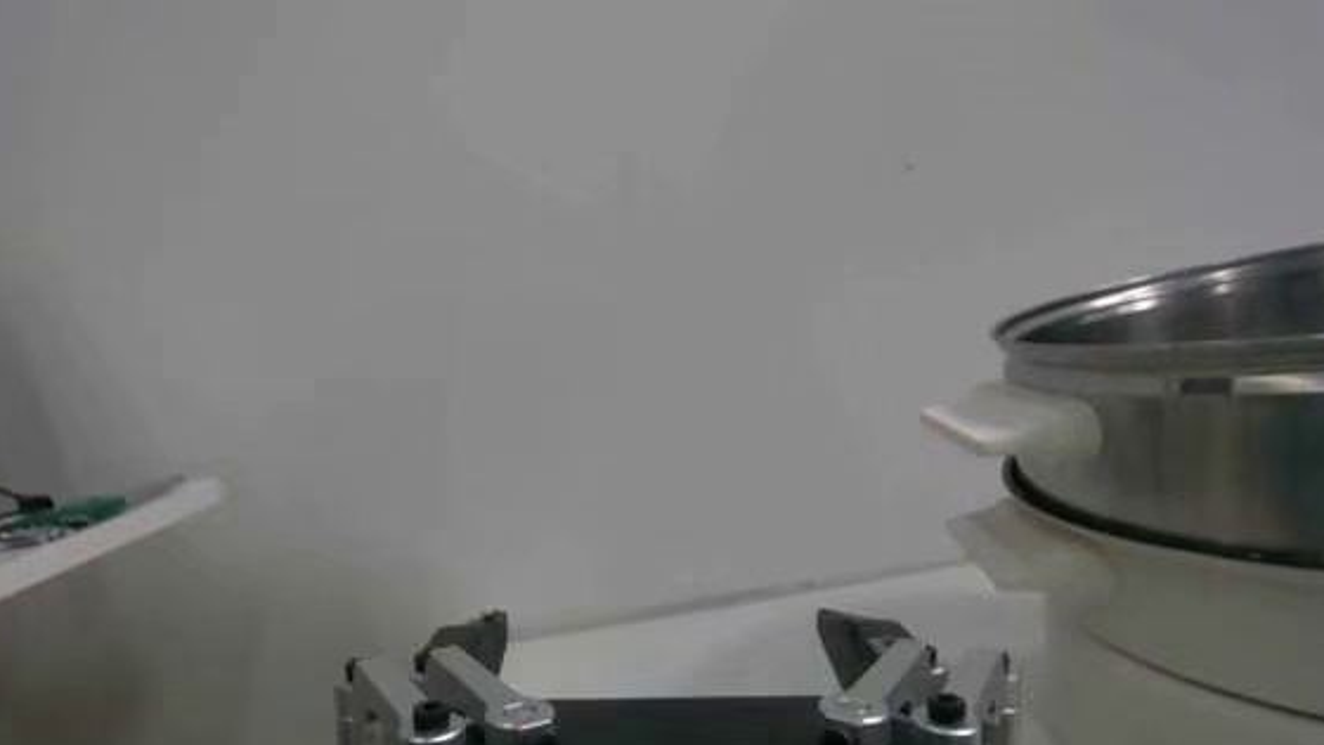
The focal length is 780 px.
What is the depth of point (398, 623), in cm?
74.8
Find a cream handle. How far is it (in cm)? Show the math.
Location: (1008, 422)
Endpoints: (923, 416), (1097, 422)
Size in the image = √((1097 − 923)² + (422 − 416)²) = 174 px
Actual size ≈ 7.5 cm
Distance from the camera = focal length × actual size ÷ size in the image = 780 × 7.5 ÷ 174 = 33.6 cm
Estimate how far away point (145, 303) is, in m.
0.711
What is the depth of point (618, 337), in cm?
66.4
